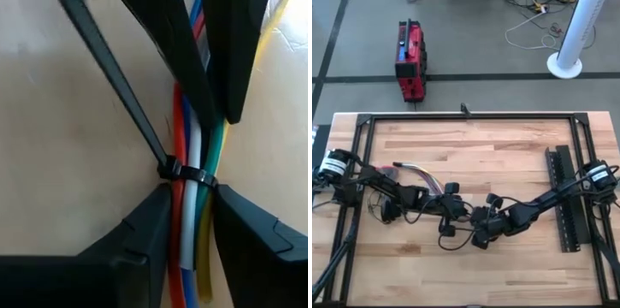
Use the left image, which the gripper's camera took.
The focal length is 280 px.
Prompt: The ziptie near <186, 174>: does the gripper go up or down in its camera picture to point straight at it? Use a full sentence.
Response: The gripper, to aim squarely at the ziptie near <186, 174>, must move in the image up.

